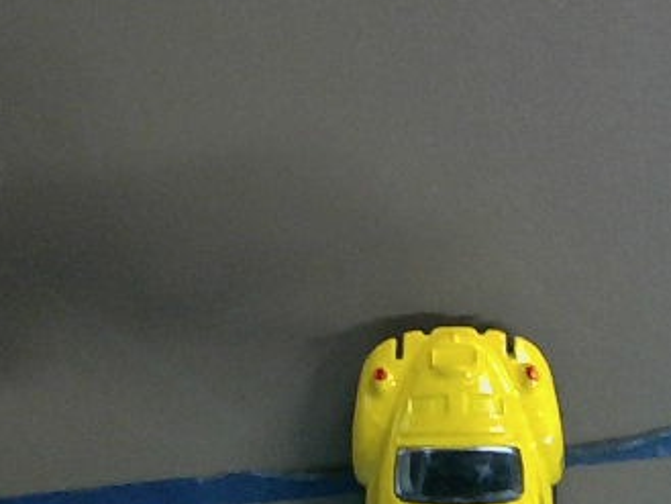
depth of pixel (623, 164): 7.9 in
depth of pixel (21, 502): 9.8 in
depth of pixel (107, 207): 8.6 in
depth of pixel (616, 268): 8.3 in
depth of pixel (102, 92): 8.2 in
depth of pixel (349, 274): 8.6 in
